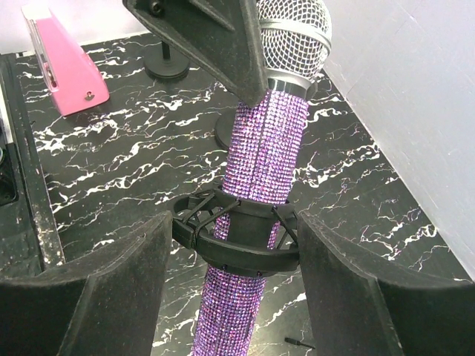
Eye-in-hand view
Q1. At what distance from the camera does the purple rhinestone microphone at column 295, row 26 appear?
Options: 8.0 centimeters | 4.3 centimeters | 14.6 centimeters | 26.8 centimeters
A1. 14.6 centimeters

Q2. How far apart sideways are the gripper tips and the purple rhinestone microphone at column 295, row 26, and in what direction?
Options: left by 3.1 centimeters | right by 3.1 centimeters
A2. right by 3.1 centimeters

